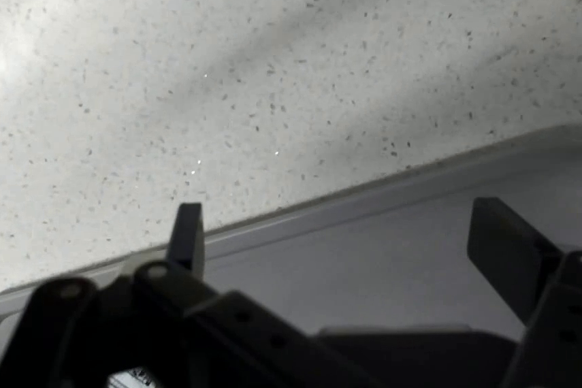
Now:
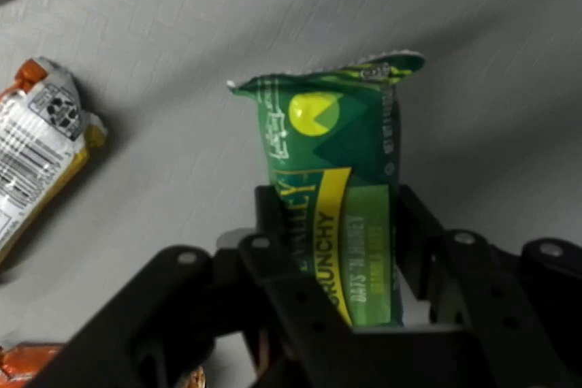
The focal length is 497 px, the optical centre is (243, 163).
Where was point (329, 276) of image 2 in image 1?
out of view
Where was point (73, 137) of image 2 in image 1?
[147, 383]
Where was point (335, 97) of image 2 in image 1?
out of view
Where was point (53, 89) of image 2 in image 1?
hidden
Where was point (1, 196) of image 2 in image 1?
out of view
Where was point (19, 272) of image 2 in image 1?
out of view
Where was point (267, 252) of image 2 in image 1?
on the gripper
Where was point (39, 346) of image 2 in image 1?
out of view
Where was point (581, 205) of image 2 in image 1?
out of view
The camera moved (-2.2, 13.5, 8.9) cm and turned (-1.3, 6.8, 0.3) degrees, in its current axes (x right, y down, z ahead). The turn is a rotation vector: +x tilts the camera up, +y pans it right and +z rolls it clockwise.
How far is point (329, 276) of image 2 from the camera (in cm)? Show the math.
Same point in image 1: out of view, so can't triangulate
Depth ≈ 15.8 cm
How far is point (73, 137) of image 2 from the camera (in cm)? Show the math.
Same point in image 1: (147, 383)
Lens distortion: small
With the camera's turn undone = (147, 383) rotated by (1.3, -6.8, -0.3) degrees = (87, 377)
Parallax in y = 377 − 137 = 240 px
Pixels from centre = 377 − 163 = 214 px
Depth = (focal length × move down − pixels from centre × move ahead) ÷ parallax = (497 × 13.5 − 214 × 8.9) ÷ 240 = (6709.5 − 1904.6) ÷ 240 = 4804.9 ÷ 240 = 20.0 cm
